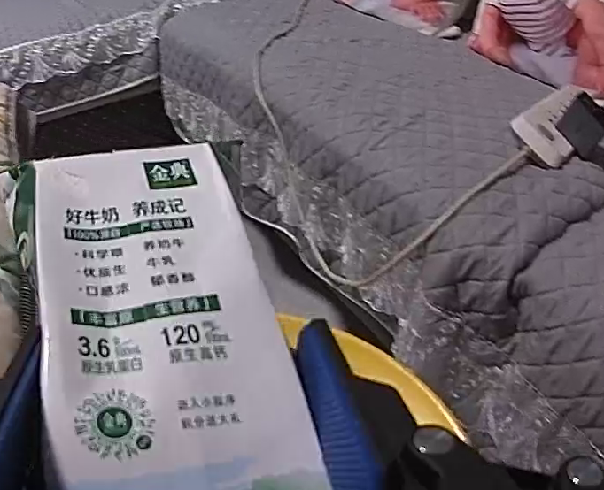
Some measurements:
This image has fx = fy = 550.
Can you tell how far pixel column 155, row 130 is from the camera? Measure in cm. 133.8 centimetres
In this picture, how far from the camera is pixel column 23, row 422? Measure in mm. 85 millimetres
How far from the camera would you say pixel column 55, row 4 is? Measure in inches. 52.9 inches
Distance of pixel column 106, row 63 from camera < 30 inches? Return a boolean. False
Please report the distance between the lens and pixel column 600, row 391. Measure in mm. 445 millimetres
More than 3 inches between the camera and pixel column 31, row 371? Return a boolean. True
